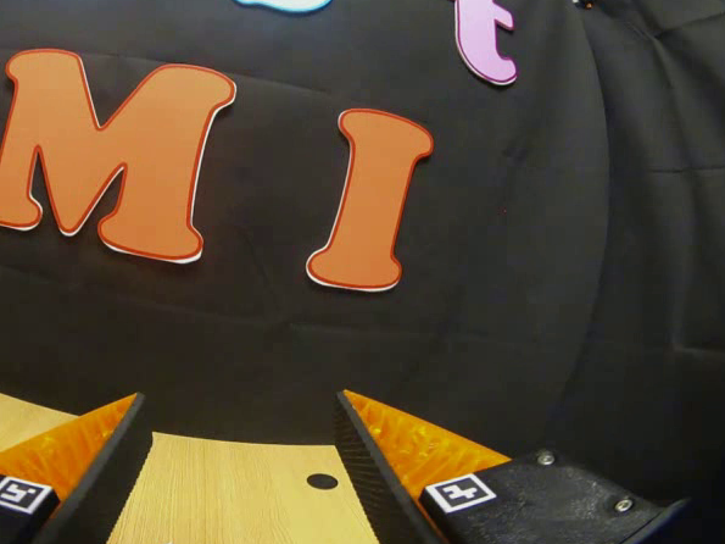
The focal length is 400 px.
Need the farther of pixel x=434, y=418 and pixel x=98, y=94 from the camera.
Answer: Pixel x=434, y=418
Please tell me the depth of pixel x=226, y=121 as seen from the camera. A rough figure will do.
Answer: Approx. 47 centimetres
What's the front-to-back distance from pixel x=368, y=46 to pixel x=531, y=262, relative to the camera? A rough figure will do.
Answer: Approx. 20 centimetres
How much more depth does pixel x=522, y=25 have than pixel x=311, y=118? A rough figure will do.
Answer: Approx. 15 centimetres
